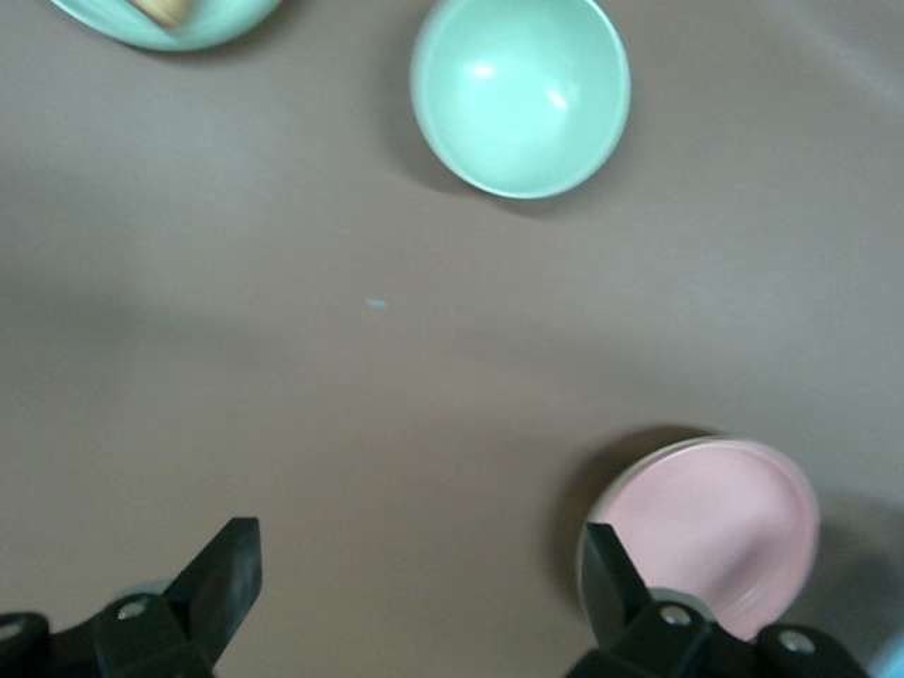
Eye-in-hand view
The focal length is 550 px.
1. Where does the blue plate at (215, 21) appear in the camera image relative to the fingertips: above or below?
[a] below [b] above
b
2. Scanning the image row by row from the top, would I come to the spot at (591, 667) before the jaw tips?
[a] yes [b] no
b
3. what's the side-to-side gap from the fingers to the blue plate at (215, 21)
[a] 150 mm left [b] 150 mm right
a
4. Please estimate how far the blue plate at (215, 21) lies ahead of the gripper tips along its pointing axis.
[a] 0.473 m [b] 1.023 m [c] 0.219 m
c
